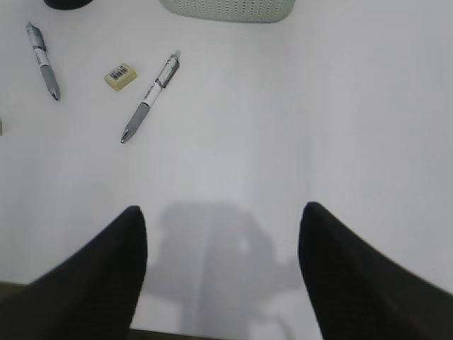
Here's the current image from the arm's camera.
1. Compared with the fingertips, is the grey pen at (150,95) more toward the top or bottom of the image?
top
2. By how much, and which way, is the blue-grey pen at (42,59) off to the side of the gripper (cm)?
left by 21.5
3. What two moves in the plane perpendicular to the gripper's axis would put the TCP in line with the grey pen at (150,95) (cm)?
left by 8.0, down by 3.0
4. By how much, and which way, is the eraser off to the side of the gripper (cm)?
left by 11.6
